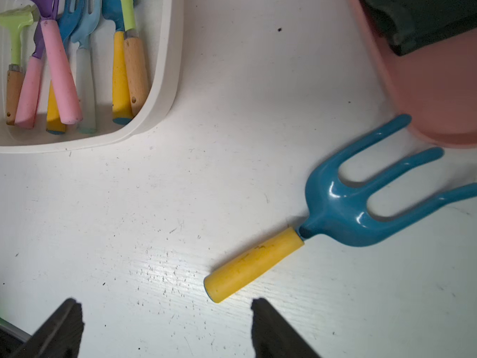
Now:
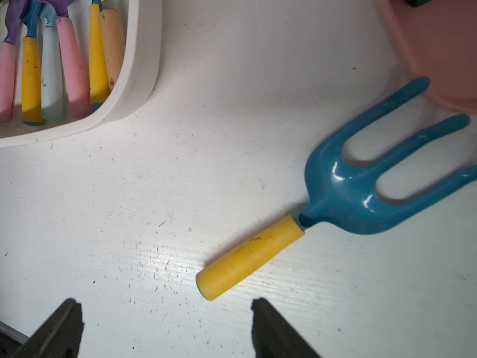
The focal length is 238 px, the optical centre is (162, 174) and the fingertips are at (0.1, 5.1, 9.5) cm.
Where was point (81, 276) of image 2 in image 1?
[91, 278]
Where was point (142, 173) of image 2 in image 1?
[155, 183]
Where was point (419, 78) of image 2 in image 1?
[403, 115]
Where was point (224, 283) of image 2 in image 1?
[230, 287]
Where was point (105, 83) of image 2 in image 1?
[127, 101]
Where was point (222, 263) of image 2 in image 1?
[229, 268]
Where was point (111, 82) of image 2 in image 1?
[133, 100]
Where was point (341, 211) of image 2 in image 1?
[337, 225]
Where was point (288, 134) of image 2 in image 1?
[291, 154]
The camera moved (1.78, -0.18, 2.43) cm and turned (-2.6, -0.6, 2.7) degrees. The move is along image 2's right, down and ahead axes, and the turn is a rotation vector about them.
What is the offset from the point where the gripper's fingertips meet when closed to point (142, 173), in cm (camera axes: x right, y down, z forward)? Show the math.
Same point in image 1: (155, 183)
Lens distortion: small
With the camera's turn undone = (155, 183) rotated by (2.6, 0.6, -2.7) degrees = (158, 172)
Disparity in x = 158 - 142 = 16 px
Pixels from centre = 158 - 162 = -4 px
Depth = (focal length × move right - pixels from centre × move ahead) / disparity = (238 × 1.78 - (-4) × 2.43) / 16 = (423.64 - (-9.72)) / 16 = 433.36 / 16 = 27.1 cm
Right of the camera = (x - centre x) × depth / focal length = (142 - 162) × 27.1 / 238 = -2.3 cm
Down from the camera = (y - centre y) × depth / focal length = (173 - 174) × 27.1 / 238 = -0.1 cm
Offset = (right, down, depth) - fingertips = (-2.3, -0.1, 27.1) - (0.1, 5.1, 9.5) = (-2.4, -5.2, 17.6) cm
Would the fingertips close on that exact spot? no
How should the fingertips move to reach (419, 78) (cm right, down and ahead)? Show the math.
Same point in image 1: (403, 115)
Lens distortion: small, but non-square pixels can throw off triangulation
Depth by eye ≈ 15.4 cm
Right of the camera ≈ 16.7 cm
Down from the camera ≈ -5.7 cm
Offset = (right, down, depth) - fingertips = (16.7, -5.7, 15.4) - (0.1, 5.1, 9.5) = (16.6, -10.8, 5.9) cm
Would the fingertips close on that exact spot? no
